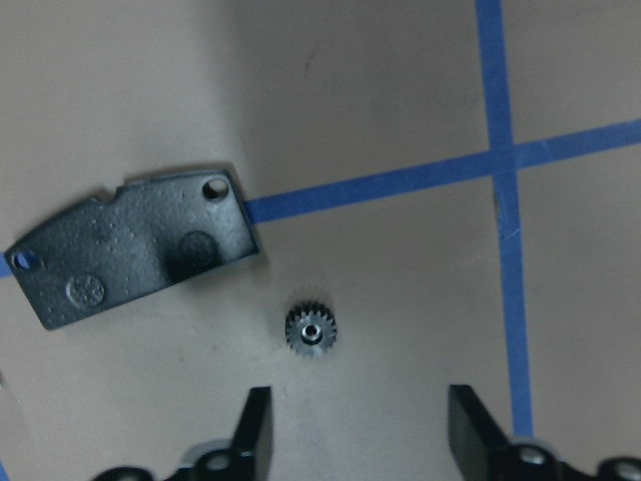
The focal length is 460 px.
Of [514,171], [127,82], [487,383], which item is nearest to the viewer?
[127,82]

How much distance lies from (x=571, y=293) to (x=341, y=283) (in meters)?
0.108

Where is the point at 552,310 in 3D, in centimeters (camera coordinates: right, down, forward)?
(10.6, 3.3, 21.5)

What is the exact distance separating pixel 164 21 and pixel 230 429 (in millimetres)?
175

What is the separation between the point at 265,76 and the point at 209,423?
154 mm

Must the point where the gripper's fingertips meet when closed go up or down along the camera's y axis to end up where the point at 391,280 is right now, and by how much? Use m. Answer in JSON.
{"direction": "up", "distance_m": 0.041}

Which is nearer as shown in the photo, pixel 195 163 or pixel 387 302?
pixel 195 163

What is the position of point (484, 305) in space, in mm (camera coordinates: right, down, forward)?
(73, 30, 211)

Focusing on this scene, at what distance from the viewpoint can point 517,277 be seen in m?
0.209

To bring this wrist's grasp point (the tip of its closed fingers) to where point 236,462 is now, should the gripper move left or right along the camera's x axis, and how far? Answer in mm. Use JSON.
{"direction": "left", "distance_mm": 33}

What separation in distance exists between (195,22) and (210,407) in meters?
0.161

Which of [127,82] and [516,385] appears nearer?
[127,82]

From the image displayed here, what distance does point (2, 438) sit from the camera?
0.673ft

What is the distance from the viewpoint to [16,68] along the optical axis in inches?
6.55

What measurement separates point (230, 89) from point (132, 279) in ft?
0.270

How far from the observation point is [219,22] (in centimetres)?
16.9

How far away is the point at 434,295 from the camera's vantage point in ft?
0.680

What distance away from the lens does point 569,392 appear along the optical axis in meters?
0.229

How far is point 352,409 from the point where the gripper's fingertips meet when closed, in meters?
0.063

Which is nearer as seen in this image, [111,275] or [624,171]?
[111,275]

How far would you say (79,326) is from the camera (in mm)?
195

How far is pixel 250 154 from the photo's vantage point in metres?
0.183

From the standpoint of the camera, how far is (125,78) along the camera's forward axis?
171 millimetres

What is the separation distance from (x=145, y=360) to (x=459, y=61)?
0.591 feet

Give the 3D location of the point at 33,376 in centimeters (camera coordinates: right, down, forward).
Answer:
(-12.6, 5.9, 19.9)

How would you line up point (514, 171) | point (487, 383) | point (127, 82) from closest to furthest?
point (127, 82) → point (514, 171) → point (487, 383)

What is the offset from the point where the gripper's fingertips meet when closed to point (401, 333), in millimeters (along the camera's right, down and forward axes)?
(23, -16, 50)
